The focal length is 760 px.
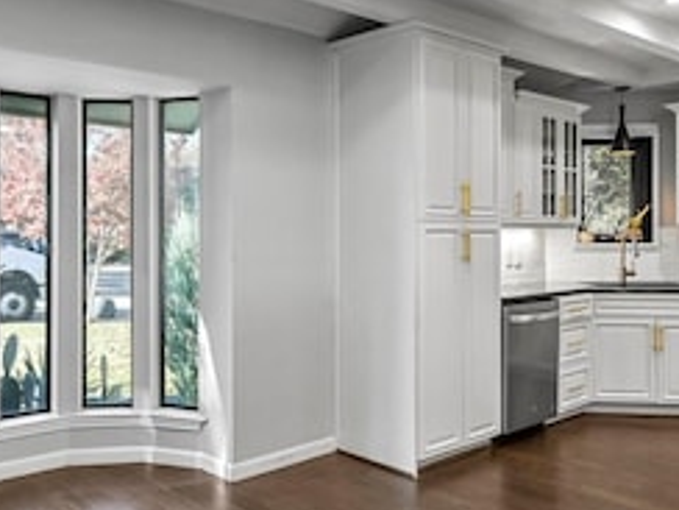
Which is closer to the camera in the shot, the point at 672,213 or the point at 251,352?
the point at 251,352

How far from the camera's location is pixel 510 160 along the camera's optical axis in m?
5.70

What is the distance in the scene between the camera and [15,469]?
419 cm

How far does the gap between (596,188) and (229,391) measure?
3924mm

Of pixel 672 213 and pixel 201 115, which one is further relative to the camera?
pixel 672 213

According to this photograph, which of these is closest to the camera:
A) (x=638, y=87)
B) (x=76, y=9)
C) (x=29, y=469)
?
(x=76, y=9)

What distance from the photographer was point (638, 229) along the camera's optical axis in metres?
6.55

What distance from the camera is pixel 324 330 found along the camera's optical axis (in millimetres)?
4777

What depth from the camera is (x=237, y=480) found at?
167 inches

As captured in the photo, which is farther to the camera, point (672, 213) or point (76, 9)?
point (672, 213)

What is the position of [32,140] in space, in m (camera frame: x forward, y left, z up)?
(4.30, 1.79, 0.66)

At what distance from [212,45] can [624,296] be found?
12.0 feet

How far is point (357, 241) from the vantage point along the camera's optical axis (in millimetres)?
4691

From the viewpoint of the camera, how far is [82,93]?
4.32 meters

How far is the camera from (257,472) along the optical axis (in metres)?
4.35

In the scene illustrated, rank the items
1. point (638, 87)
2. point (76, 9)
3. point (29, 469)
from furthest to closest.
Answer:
point (638, 87)
point (29, 469)
point (76, 9)

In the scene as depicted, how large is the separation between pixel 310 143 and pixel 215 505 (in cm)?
216

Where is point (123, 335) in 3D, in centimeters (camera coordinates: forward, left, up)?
(461, 133, -49)

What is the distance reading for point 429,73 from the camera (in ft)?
14.5

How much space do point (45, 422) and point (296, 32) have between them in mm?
2719

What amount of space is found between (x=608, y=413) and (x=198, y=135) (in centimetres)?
377

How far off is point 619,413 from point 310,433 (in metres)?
2.64

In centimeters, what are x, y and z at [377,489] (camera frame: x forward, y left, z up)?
(418, -19, -126)
